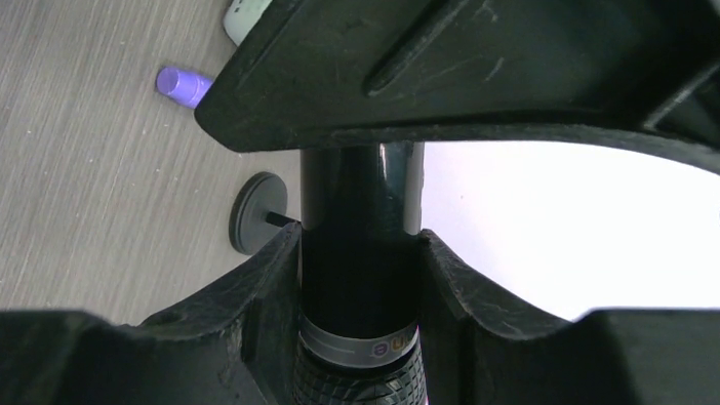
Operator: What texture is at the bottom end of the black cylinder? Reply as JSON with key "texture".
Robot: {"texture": "mesh"}
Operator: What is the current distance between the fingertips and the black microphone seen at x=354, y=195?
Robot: 0.041m.
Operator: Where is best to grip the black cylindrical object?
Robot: Around its smooth body
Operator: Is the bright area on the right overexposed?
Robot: Yes, it's washed out white
